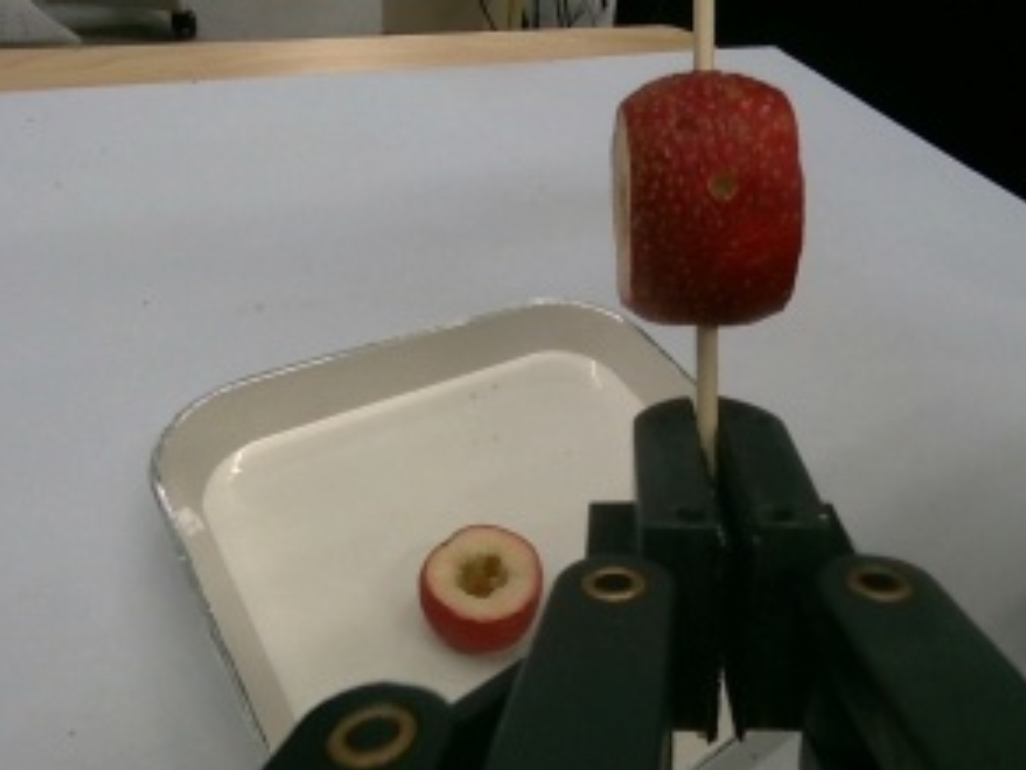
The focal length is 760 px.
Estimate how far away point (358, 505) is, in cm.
20.9
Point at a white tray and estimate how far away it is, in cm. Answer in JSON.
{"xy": [449, 428], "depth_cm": 23.4}
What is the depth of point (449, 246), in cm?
30.7
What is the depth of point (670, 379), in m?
0.252
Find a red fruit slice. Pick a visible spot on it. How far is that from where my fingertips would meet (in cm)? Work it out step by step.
Where the fingertips would meet: at (688, 470), depth ~ 11.4 cm
Red fruit slice: at (481, 579), depth ~ 18.3 cm
Ahead = object depth - fingertip depth = 18.3 - 11.4 = 6.9 cm
Right of the fingertips ~ -4.4 cm
Down from the fingertips ~ 3.1 cm
Total distance = sqrt(ahead**2 + right**2 + down**2) = sqrt(6.9**2 + (-4.4)**2 + 3.1**2) = 8.8 cm
